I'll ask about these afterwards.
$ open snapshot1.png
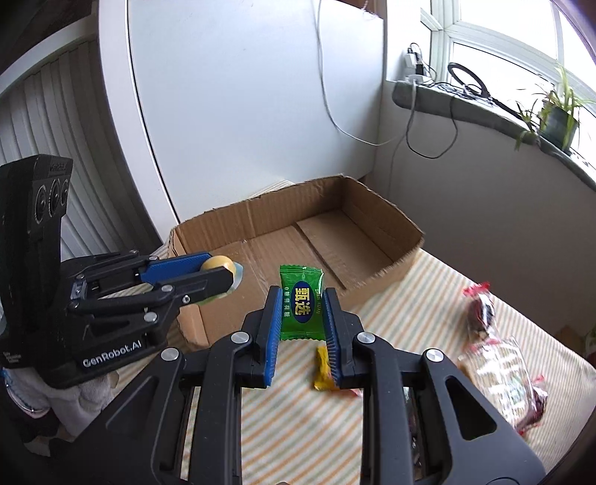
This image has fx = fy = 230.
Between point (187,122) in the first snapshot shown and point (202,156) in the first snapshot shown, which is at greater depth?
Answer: Point (202,156) in the first snapshot shown.
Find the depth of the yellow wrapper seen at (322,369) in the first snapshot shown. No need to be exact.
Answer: Around 18 centimeters.
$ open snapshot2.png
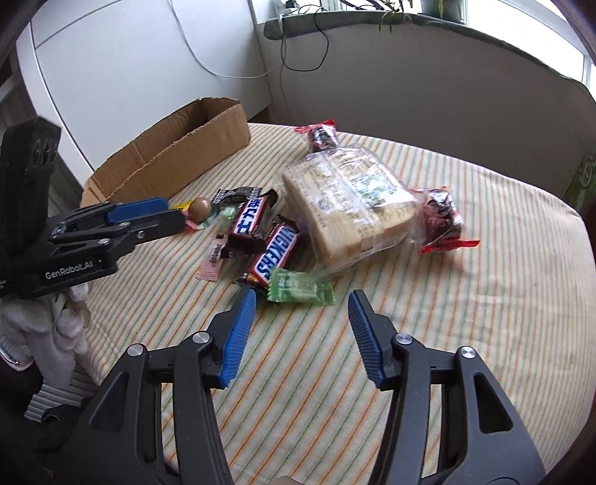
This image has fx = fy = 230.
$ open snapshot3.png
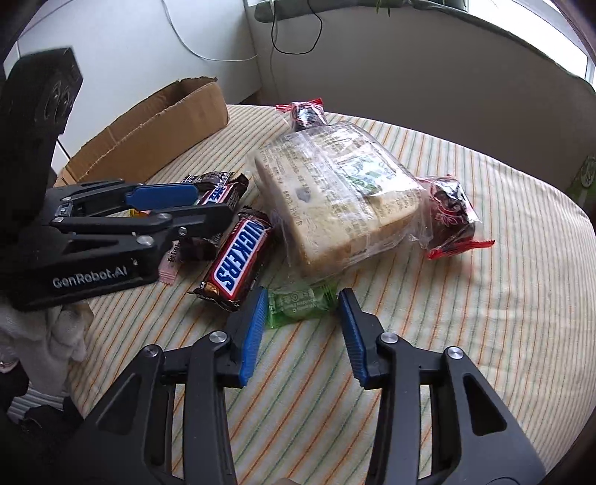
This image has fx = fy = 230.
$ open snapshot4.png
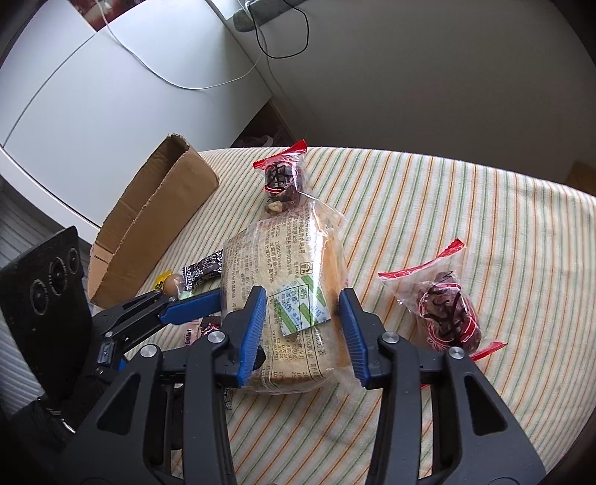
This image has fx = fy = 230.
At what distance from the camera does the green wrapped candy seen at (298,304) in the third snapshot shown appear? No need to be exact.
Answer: Around 12 centimeters.
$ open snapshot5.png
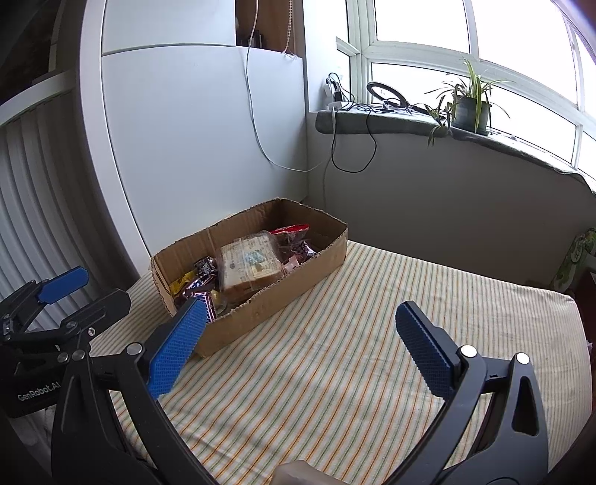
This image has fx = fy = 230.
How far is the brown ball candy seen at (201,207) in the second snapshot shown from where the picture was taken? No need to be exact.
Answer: Around 22 centimeters.
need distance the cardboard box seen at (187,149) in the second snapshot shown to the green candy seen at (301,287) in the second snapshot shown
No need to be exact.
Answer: Around 21 centimeters.
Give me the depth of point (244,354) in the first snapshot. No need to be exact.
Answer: Around 7 centimeters.
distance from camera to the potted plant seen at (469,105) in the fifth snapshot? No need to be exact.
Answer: Around 45 centimeters.
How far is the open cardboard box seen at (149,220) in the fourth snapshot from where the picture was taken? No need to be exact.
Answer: Around 22 centimeters.
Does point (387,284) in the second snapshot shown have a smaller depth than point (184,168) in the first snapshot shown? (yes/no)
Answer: Yes.
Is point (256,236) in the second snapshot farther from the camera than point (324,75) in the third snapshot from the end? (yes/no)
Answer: No.
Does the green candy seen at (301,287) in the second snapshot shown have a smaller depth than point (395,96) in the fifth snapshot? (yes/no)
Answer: Yes.
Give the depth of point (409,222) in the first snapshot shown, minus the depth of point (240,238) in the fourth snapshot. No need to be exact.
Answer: 8 centimeters.
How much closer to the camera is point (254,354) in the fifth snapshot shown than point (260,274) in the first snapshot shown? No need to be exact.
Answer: 4 centimeters.
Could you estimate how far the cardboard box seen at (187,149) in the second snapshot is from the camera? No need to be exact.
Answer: Around 24 centimeters.
